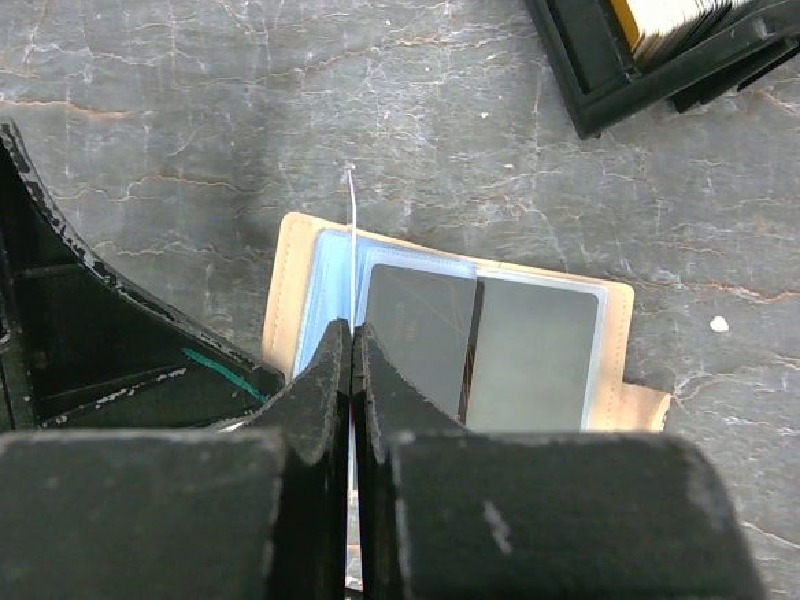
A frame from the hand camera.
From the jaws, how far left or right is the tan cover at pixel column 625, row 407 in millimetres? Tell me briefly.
Estimate: 117 millimetres right.

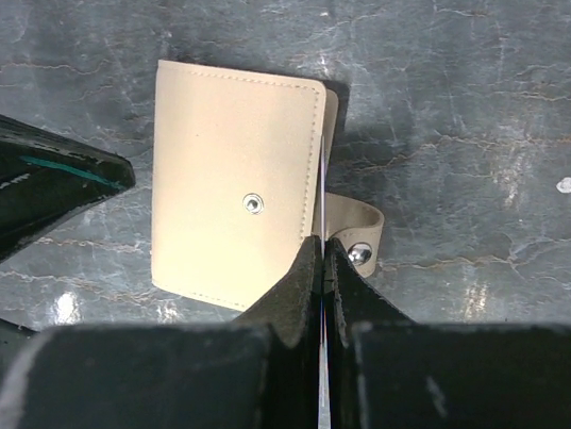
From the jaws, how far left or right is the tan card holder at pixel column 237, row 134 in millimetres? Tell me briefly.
Estimate: 34 millimetres left.

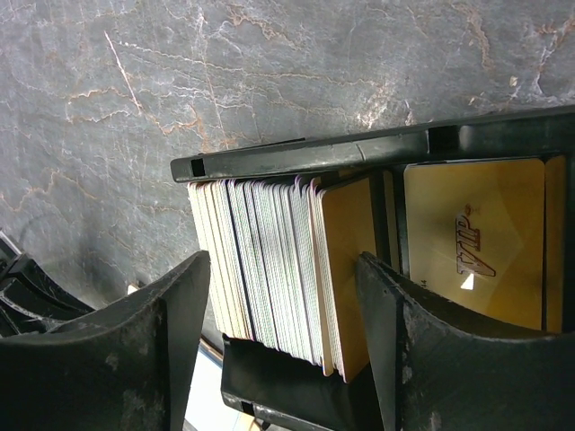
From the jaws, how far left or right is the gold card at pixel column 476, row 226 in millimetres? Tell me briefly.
Estimate: 86 millimetres right.

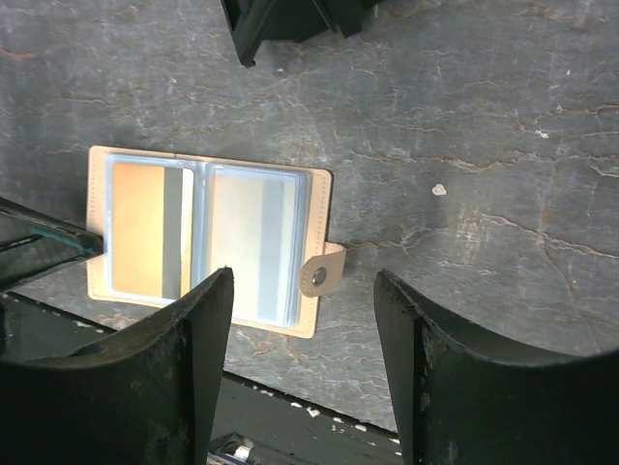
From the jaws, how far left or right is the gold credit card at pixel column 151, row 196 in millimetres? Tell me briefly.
Estimate: 96 millimetres left.

